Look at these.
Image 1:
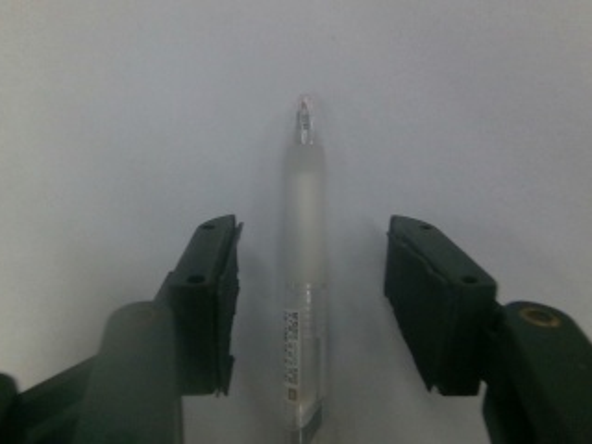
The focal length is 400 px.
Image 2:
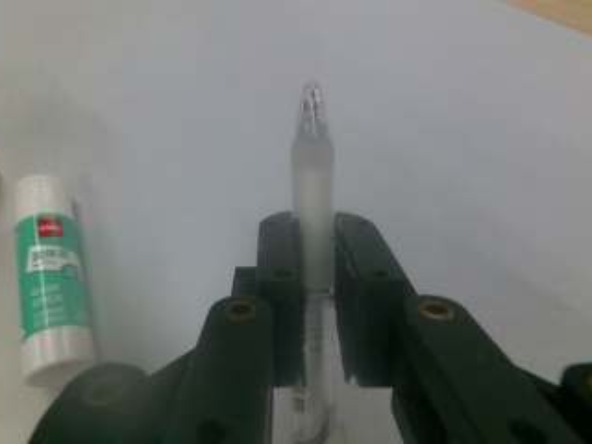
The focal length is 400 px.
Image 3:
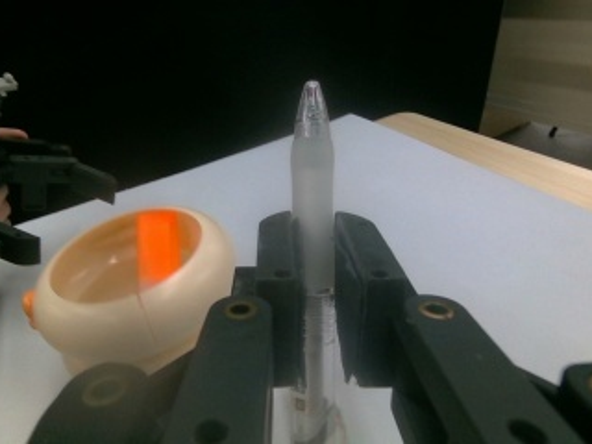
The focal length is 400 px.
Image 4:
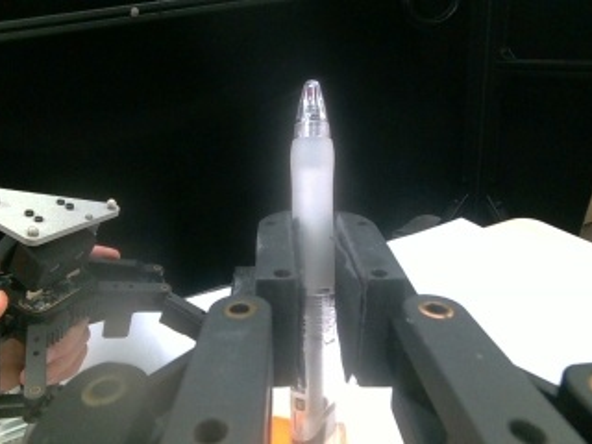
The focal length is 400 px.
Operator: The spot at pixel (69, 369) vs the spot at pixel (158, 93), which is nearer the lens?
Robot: the spot at pixel (69, 369)
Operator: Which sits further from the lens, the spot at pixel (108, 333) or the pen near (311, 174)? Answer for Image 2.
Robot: the spot at pixel (108, 333)
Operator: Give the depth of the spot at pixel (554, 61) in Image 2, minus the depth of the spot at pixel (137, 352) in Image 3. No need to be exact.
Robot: 2 in
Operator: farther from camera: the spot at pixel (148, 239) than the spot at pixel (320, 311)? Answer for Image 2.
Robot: yes
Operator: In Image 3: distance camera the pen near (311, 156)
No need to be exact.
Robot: 3 in
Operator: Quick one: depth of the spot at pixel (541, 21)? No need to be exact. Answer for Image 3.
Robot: 53 in
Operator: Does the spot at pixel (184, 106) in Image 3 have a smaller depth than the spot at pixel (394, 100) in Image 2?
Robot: no
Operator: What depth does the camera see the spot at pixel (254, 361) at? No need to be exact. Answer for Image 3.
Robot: 2 in
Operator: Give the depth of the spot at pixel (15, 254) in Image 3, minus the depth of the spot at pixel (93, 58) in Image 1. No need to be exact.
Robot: 4 in
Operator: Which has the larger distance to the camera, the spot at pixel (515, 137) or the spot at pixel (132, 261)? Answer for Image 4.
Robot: the spot at pixel (515, 137)
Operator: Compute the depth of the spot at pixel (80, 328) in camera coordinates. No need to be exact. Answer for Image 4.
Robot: 10 in
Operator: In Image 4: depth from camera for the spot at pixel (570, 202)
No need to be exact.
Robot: 45 in
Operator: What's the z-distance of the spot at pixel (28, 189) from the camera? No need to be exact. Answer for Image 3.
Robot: 12 in
